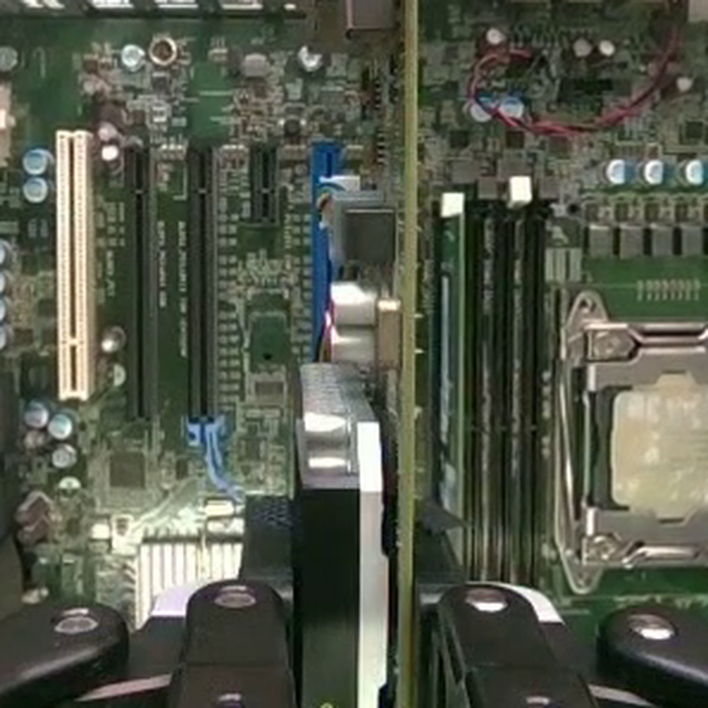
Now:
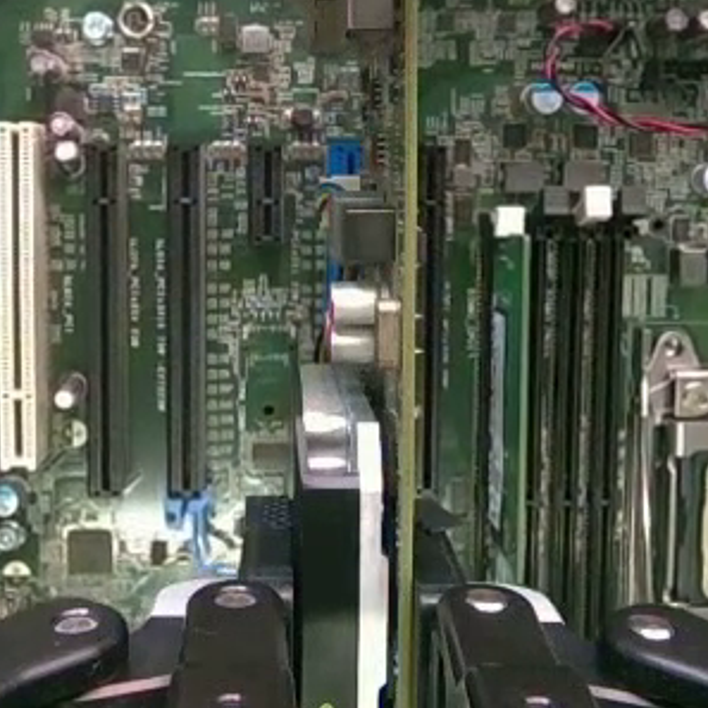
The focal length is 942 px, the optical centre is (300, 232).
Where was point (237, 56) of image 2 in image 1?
[241, 78]
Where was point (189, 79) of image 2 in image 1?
[204, 97]
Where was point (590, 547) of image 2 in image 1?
[522, 464]
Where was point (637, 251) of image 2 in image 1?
[557, 229]
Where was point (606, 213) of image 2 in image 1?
[527, 198]
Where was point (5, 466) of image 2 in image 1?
[63, 396]
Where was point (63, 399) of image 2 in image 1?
[107, 346]
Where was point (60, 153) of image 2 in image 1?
[105, 155]
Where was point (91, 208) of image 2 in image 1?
[129, 198]
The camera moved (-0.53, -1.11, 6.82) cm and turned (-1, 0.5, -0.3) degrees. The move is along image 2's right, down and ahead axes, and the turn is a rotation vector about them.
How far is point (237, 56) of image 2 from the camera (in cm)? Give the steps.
In image 1: (241, 78)
Lens distortion: small
Without the rotation = (241, 78) rotated by (1, -0.5, 0.3) degrees = (233, 61)
Disparity in y = 61 - 56 = 5 px, too small to triangulate
Depth ≈ 24.2 cm
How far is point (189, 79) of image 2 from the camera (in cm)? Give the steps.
In image 1: (204, 97)
Lens distortion: small
Without the rotation = (204, 97) rotated by (1, -0.5, 0.3) degrees = (196, 80)
Disparity in x = 196 - 189 = 7 px, too small to triangulate
Depth ≈ 24.2 cm
